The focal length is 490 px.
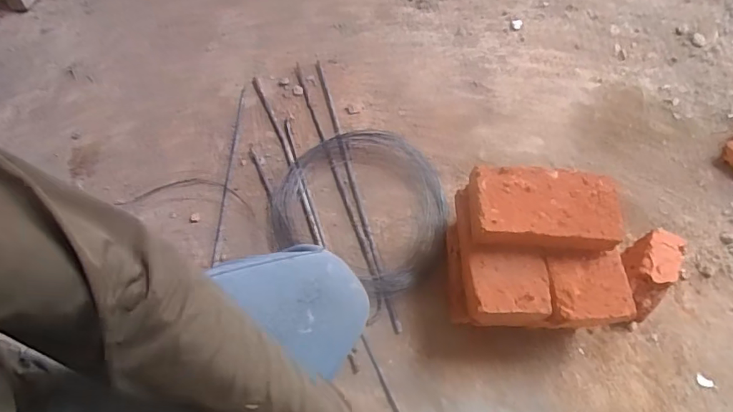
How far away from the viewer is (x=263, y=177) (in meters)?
0.873

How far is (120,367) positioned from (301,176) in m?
0.521

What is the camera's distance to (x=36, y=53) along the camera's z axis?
38.51 inches

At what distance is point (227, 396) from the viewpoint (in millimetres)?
395

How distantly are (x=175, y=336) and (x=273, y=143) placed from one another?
573mm

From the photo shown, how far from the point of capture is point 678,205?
89.2cm

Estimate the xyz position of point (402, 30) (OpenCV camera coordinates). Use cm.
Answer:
(7.5, -36.7, 103.3)

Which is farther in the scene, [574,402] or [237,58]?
[237,58]

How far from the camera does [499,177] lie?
675 millimetres

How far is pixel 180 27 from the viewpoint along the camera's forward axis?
40.61 inches

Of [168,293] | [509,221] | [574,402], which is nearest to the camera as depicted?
[168,293]

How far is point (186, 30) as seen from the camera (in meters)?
1.024

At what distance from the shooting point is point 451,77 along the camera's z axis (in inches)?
39.76

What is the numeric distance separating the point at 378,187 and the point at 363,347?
283mm

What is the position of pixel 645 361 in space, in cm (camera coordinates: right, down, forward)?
(43.6, 24.2, 77.2)

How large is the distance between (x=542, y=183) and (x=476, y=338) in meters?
0.268

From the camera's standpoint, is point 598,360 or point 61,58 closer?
point 598,360

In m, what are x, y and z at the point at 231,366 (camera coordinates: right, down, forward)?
(-0.105, 0.124, 0.383)

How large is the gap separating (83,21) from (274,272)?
0.805 meters

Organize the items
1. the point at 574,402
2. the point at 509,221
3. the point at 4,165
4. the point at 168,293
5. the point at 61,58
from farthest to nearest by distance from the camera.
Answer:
the point at 61,58 > the point at 574,402 > the point at 509,221 > the point at 168,293 > the point at 4,165

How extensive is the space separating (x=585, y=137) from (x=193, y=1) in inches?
33.60

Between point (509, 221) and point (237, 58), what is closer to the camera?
point (509, 221)

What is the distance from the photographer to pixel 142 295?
0.366m
